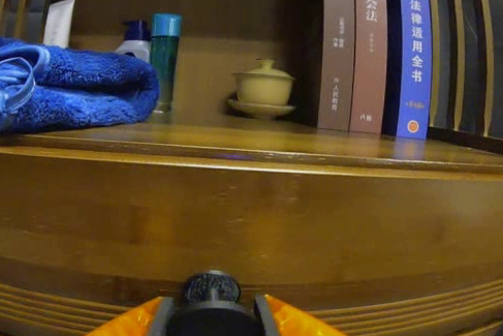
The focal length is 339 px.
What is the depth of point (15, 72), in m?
0.159
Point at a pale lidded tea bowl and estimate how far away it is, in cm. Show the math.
Location: (264, 84)
Edge pixels: (236, 80), (289, 99)
Span in the image = sqrt((289 - 236)**2 + (99 - 80)**2) = 56 px
Real span ~ 6.9 cm
Depth = focal length * real span / span in the image = 339 * 6.9 / 56 = 41.8 cm
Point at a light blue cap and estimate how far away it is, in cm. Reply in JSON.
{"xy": [168, 25], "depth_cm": 37.0}
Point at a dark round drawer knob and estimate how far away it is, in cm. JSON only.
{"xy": [211, 317], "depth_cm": 11.7}
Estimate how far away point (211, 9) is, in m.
0.445
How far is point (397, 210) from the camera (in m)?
0.151
